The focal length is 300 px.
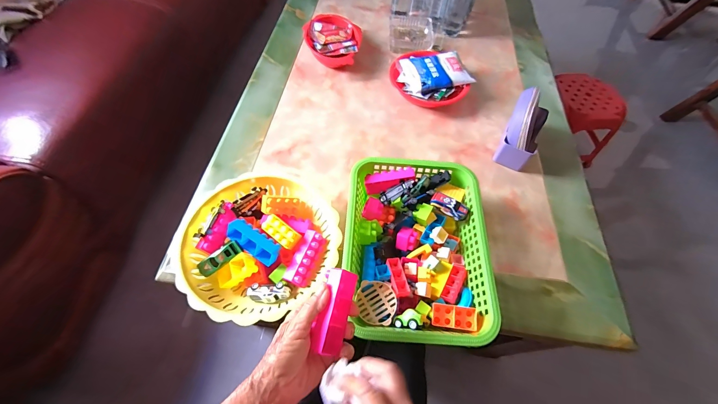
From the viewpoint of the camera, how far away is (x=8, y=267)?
652 millimetres

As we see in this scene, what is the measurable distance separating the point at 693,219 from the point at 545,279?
127.1 cm

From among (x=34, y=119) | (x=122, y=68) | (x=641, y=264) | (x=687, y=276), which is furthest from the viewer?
(x=641, y=264)

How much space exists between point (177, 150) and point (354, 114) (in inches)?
29.95

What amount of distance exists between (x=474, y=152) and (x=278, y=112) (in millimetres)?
448

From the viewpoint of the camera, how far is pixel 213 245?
48.3 cm

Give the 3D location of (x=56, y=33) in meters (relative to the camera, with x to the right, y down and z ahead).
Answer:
(-0.973, -0.541, 0.978)

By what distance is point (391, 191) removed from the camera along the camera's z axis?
0.54 metres

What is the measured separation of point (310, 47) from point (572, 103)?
910 mm

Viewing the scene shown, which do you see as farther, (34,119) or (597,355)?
(597,355)

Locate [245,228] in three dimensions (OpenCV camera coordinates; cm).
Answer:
(-18.4, 4.4, 49.1)

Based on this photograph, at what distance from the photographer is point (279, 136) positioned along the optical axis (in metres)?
0.67

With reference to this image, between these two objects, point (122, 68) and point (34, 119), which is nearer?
point (34, 119)

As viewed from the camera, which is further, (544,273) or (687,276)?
(687,276)

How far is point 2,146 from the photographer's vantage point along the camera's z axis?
0.72 m

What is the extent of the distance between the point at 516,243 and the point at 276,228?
1.410 feet

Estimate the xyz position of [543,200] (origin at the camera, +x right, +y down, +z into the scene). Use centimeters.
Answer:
(36.7, -0.3, 60.5)

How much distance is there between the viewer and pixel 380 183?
1.777 ft

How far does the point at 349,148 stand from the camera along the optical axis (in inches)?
25.98

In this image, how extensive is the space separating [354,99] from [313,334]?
570mm

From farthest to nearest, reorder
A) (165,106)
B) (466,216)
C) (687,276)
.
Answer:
(687,276) > (165,106) > (466,216)

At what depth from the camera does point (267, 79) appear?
29.87 inches

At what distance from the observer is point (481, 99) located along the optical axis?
762 mm
